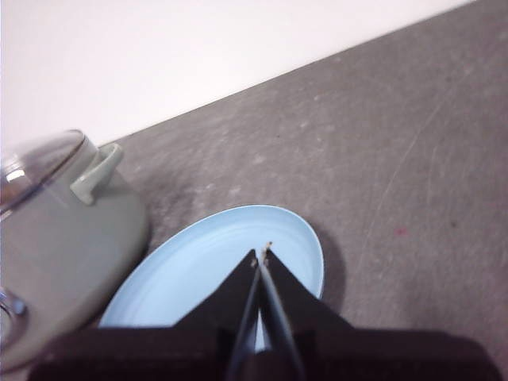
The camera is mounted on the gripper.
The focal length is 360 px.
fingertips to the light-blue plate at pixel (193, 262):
left: 0.07 m, down: 0.13 m, forward: 0.19 m
